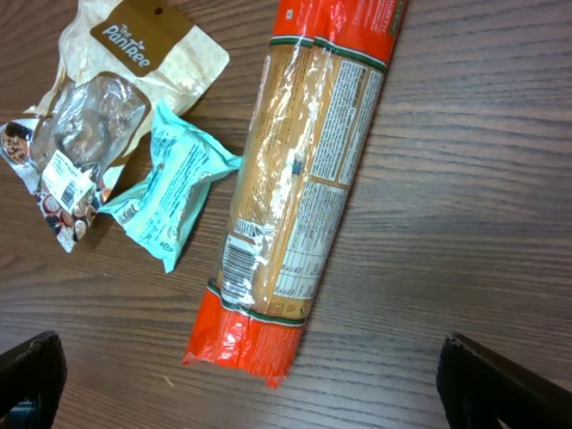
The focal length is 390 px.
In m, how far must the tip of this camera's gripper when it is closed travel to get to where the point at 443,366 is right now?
0.047

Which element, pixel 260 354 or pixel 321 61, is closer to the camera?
pixel 321 61

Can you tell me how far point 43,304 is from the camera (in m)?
0.396

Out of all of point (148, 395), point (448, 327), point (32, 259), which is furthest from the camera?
point (32, 259)

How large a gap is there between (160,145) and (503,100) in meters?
0.235

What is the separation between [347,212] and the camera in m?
0.287

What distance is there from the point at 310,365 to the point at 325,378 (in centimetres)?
1.5

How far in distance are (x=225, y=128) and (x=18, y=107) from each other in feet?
0.861

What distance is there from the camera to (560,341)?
0.817ft

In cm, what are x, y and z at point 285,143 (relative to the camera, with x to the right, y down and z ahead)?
(-0.1, -4.6, 25.0)

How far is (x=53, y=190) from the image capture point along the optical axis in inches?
13.74

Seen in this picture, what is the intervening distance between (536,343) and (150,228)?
282 millimetres

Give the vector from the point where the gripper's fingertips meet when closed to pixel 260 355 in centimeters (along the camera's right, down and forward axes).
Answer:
(-0.9, 6.5, 17.6)

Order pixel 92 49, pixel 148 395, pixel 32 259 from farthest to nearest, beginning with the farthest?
pixel 32 259, pixel 148 395, pixel 92 49

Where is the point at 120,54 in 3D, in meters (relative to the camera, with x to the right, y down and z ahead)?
(-0.143, -0.139, 0.320)

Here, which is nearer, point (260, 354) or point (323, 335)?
point (260, 354)

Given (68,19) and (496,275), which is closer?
(496,275)

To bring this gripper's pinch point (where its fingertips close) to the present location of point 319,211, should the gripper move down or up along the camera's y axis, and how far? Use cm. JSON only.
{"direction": "up", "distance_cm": 3.6}

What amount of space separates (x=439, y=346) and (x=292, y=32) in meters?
0.227

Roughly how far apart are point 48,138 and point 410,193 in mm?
324

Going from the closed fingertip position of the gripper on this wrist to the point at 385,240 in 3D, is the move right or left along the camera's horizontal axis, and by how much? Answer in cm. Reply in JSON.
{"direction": "right", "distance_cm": 7.8}

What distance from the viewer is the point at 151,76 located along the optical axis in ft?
1.035

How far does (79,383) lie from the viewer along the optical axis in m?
0.383

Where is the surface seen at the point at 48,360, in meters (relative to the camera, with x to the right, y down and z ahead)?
(-0.054, 0.033, 0.083)

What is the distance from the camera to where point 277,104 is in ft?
0.818

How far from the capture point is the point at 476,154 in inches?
10.18

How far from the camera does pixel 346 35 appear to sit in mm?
236
